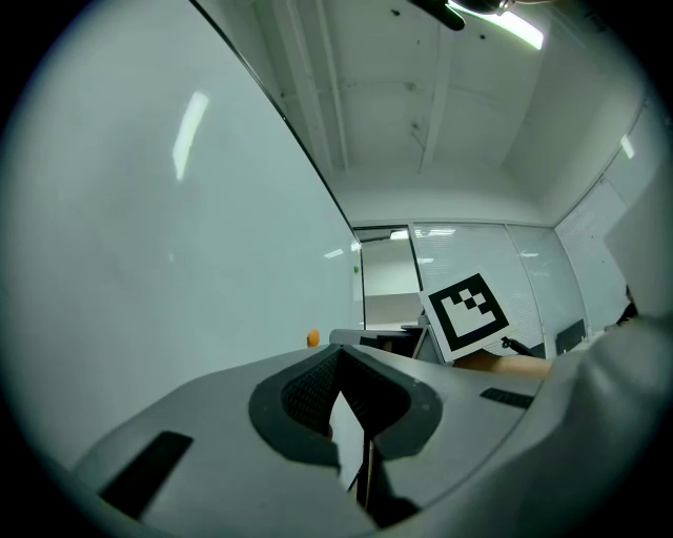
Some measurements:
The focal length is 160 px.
Operator: Estimate the camera's range to the point at 385,197. Measure in m. Digits only.
Robot: 1.66
Operator: Could you tell me how far apart the point at 201,286 and the point at 248,253 really are, in m? Digits only.
Robot: 0.06
Operator: Tell me how far it is between the point at 423,164 and the point at 385,138. Measure in m. Digits only.
Robot: 0.60
Operator: Less than 2m between the lens and the point at 425,266? True or false?
Robot: true
Operator: Distance of the point at 385,138 from the lens, in m? Digits only.
Robot: 1.70
Operator: Tell me how far into the scene the point at 423,164 sits, measured from the camera. Measure in m. Digits only.
Robot: 1.70
Operator: Find the depth of the point at 248,253. Measure in m. Digits only.
Robot: 0.16
Operator: i need the depth for the point at 205,280
Measure in m. Digits only.
Robot: 0.11
